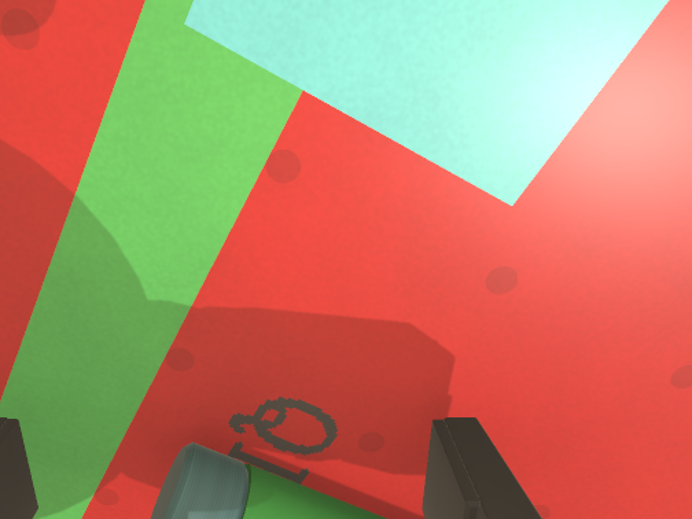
1. How far left/right must the TCP travel to sit in line with the surface at (418,433)? (in cm)
3.2 to the right
2. In the end effector frame, what up/down move lines me up with the surface at (300,424)? (in cm)
0.3 up
3. In this wrist-cam shot, is the surface at (300,424) right of the fingers? Answer yes or no.
yes
4. What movement along the gripper's own three axes takes its tips to the surface at (603,486)? (in cm)
6.6 to the right, 1.0 down and 0.5 forward
5. find the forward offset of the surface at (418,433) from the fingertips along the gripper's axis
(in cm)
0.5
